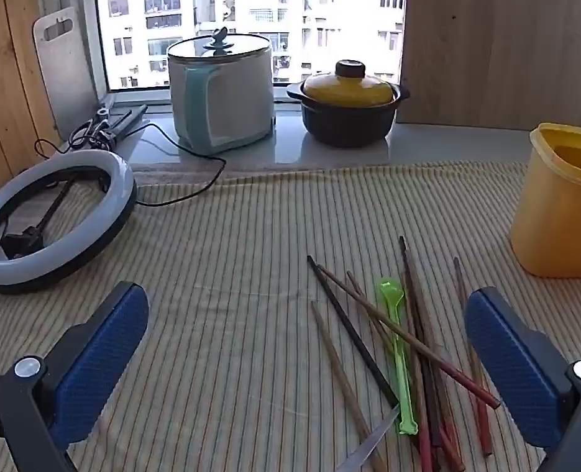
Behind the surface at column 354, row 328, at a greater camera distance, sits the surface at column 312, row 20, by 12.4 inches.
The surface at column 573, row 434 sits 1.9 inches from the camera.
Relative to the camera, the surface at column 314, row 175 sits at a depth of 20.2 inches.
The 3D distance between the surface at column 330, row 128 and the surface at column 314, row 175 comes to 4.0 inches.
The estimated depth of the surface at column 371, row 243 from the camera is 16.4 inches.
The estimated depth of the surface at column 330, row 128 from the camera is 22.3 inches.
